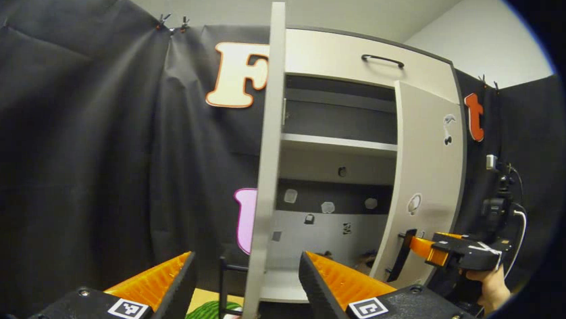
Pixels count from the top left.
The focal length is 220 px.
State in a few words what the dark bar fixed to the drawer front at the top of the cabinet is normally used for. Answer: Pulling the drawer open
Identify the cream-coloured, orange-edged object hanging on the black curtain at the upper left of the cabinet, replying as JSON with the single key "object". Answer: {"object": "letter F"}
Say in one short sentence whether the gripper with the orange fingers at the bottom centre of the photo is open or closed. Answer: The gripper is open.
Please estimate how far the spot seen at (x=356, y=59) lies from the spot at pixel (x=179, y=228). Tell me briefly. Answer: Just about 87.0 centimetres.
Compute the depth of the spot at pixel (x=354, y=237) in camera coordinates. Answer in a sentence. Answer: The camera is 72.5 centimetres from the spot at pixel (x=354, y=237).
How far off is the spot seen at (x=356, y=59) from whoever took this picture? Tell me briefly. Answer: About 46.9 centimetres.
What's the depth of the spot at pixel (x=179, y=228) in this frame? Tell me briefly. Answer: 72.7 centimetres or so.
